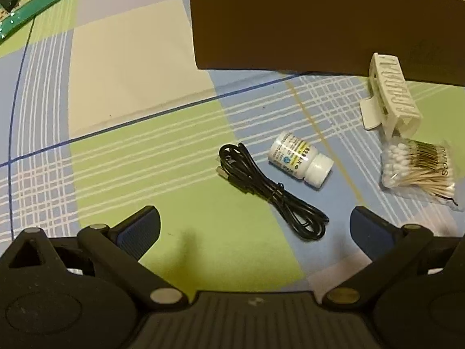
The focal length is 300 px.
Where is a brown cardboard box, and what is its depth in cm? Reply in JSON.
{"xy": [309, 15], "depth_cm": 23.3}
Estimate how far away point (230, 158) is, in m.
0.22
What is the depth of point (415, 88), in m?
0.30
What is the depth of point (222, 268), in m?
0.19
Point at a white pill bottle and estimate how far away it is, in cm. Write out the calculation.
Pixel: (296, 157)
Endpoints: (273, 142), (326, 176)
Apparent span = √((326 - 273)² + (176 - 142)²) = 63 px
Physical span ≈ 4.6 cm
Depth = focal length · physical span / apparent span = 300 · 4.6 / 63 = 21.9 cm
